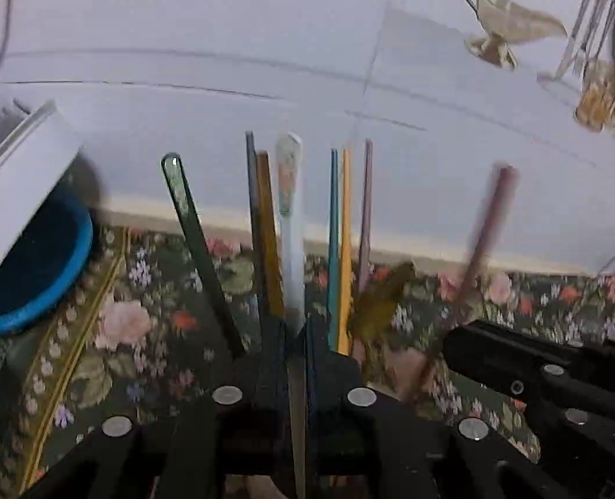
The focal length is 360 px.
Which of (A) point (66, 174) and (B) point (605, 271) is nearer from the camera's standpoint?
(A) point (66, 174)

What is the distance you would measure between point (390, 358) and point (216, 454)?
279 mm

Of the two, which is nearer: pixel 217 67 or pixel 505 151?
pixel 217 67

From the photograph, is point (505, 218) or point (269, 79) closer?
point (269, 79)

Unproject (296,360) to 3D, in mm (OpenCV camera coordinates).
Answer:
(-4, 38, 118)

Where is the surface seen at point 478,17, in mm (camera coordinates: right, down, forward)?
(139, -184, 220)

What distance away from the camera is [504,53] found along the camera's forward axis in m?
0.239

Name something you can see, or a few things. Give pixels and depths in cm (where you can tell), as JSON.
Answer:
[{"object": "tilted white tub", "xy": [0, 205], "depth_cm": 15.2}, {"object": "white utensil handle", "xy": [290, 187]}]

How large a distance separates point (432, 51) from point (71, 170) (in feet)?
1.181

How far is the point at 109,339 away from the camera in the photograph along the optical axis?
0.267 meters

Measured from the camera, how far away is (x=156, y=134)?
0.289 metres

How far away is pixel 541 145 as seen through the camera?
0.974 ft

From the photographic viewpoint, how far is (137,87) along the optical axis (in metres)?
0.257

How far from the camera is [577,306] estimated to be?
36.9cm

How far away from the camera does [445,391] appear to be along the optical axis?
0.990 feet

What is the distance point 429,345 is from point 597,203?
289mm

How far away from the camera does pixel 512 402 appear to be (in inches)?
11.85

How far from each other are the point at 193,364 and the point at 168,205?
16.1 centimetres
